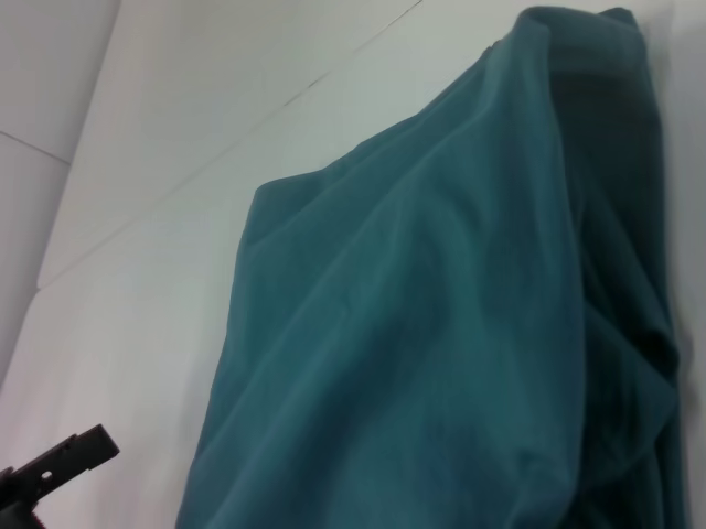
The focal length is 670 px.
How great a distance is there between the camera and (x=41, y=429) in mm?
695

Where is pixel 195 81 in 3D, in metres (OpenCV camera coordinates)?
(-0.169, -0.193, 0.694)

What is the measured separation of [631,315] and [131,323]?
47.6 centimetres

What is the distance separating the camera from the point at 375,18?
17.80 inches

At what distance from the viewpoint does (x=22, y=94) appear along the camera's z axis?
1003mm

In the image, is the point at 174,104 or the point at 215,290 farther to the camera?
the point at 174,104

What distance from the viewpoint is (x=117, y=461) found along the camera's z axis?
52.2 cm

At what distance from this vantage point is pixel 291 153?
476 millimetres

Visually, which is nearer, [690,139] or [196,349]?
[690,139]

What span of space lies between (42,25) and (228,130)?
647mm

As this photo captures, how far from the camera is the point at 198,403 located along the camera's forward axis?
0.452 m

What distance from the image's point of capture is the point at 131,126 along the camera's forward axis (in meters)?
0.822

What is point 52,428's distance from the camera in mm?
670

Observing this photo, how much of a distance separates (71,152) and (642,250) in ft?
3.217

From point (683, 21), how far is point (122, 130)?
28.47 inches

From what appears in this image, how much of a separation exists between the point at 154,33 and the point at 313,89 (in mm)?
503

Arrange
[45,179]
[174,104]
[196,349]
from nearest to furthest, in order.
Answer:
[196,349] < [174,104] < [45,179]

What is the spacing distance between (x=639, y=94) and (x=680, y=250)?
0.066 meters

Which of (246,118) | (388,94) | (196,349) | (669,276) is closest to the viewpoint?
(669,276)

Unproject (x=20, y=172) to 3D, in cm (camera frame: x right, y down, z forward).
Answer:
(-49.0, -13.8, 97.7)

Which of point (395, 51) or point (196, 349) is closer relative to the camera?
point (395, 51)

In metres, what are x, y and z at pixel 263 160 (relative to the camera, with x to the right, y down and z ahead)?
(-0.073, -0.082, 0.508)

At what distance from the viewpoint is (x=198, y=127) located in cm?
64.3
